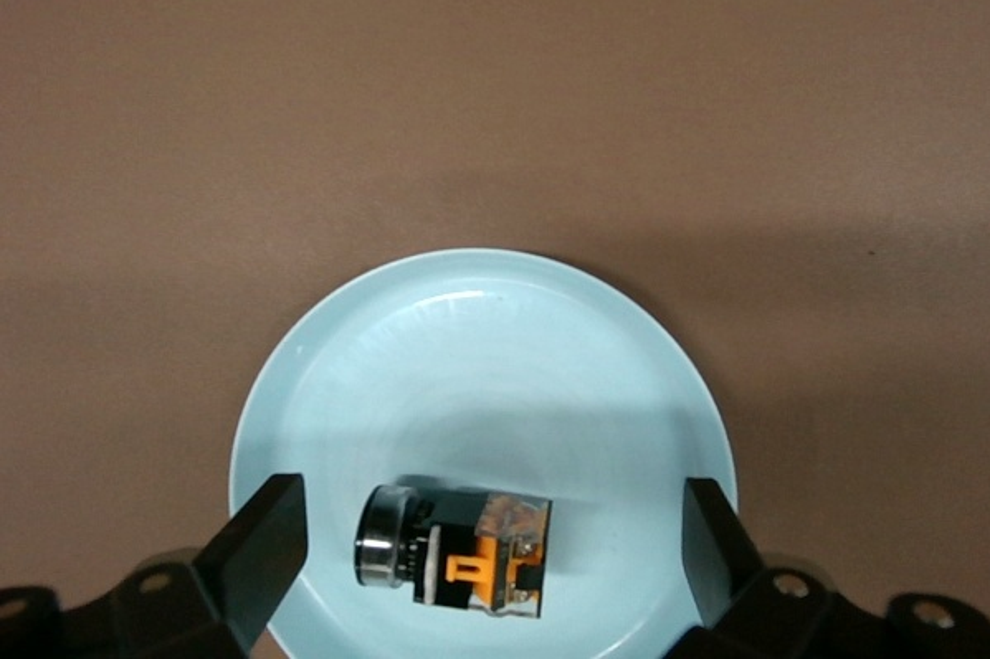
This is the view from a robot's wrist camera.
Input: What's the depth of the light blue plate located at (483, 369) in this frame (inches)?
Output: roughly 9.7 inches
Input: Which vertical adjustment, up or down in the camera picture, aims the jaws straight at the light blue plate?
Output: up
Input: How far left/right must the TCP travel to sit in line with the light blue plate (inches)?
Output: left: 0.4 inches
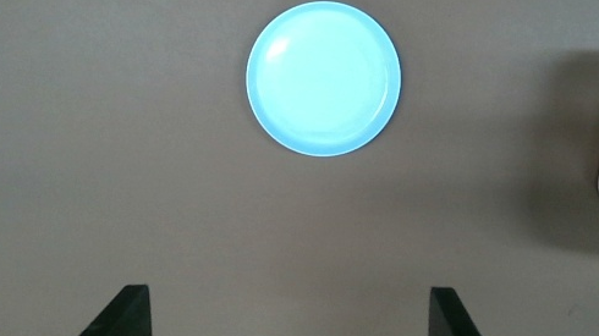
Input: What's the depth of the light blue plate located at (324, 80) in this frame (inches)?
Output: roughly 23.1 inches
Input: Which vertical adjustment, up or down in the camera picture, aims the jaws straight at the light blue plate?
Output: up
Input: How far left/right must the TCP travel to sit in line with the light blue plate (inches)?
Output: right: 0.6 inches
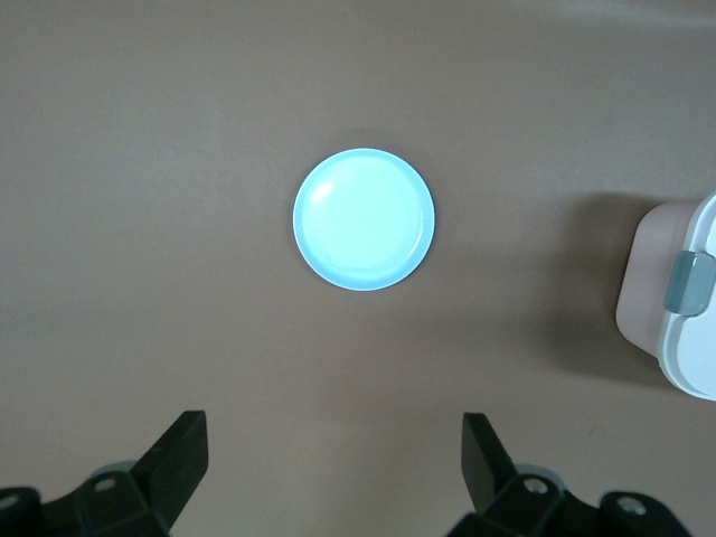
Input: What's the depth of the light blue plate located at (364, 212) in this frame (inches)?
Output: roughly 23.0 inches
Input: Which vertical adjustment, up or down in the camera picture, aims the jaws straight at the light blue plate?
Output: up
Input: How far left/right must the TCP travel to sit in line with the light blue plate (inches)?
Output: right: 0.5 inches
